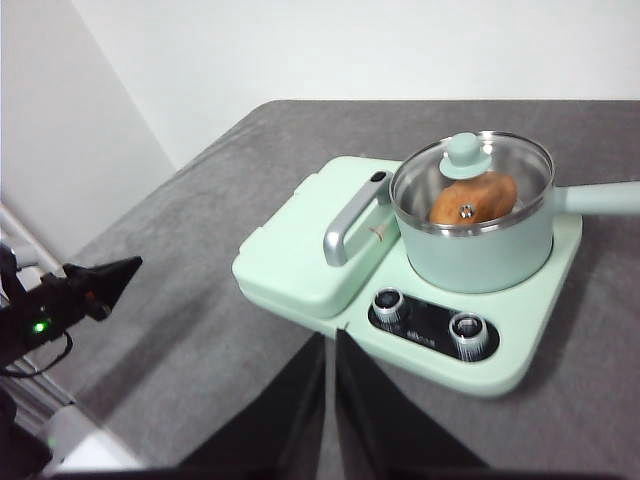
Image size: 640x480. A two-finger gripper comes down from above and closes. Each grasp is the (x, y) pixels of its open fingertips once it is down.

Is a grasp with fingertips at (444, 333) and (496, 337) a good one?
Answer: Yes

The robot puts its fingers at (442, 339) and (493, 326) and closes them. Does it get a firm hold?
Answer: Yes

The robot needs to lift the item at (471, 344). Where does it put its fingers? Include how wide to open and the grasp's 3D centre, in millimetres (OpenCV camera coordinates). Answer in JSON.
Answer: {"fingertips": [[440, 339], [500, 332]], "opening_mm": 53, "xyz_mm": [130, 90, 417]}

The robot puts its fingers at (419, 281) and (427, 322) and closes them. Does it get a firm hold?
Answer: No

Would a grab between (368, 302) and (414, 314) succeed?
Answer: Yes

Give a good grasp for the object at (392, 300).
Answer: [[368, 300], [415, 316]]

